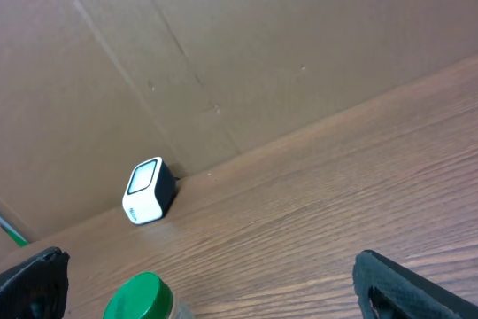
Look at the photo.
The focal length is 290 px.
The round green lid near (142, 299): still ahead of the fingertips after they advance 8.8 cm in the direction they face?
yes
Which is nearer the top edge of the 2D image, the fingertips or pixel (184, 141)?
pixel (184, 141)
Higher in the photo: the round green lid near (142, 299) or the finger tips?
the finger tips
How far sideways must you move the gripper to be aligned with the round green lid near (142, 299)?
left: 7.2 cm
